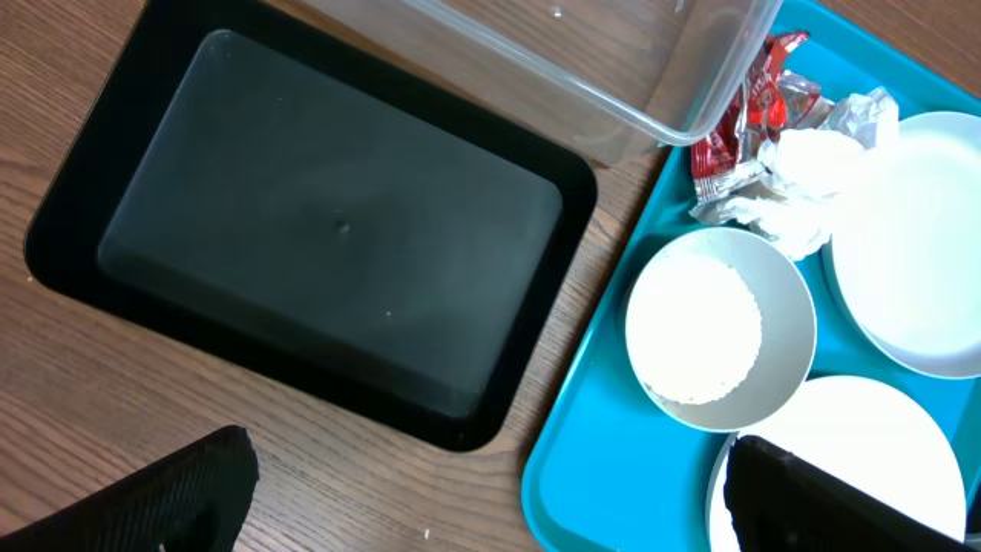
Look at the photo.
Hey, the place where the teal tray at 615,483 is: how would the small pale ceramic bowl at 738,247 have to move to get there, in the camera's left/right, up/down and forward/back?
72 mm to the left; 155 mm down; 18 mm forward.
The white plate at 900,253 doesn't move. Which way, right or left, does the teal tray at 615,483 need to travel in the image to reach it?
Right.
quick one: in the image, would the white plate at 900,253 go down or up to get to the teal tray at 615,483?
Down.
